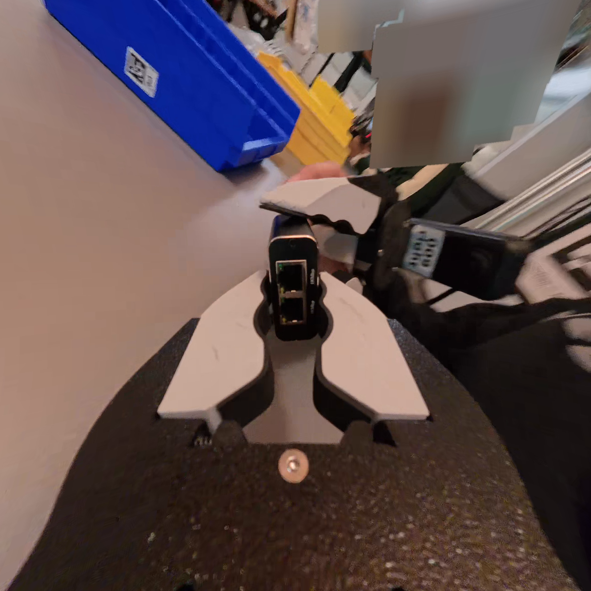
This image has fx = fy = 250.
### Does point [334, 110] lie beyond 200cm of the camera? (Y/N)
N

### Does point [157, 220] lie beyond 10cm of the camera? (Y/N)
Y

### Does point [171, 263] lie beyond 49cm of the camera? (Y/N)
N

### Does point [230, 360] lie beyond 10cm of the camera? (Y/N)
N

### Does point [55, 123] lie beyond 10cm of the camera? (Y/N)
Y

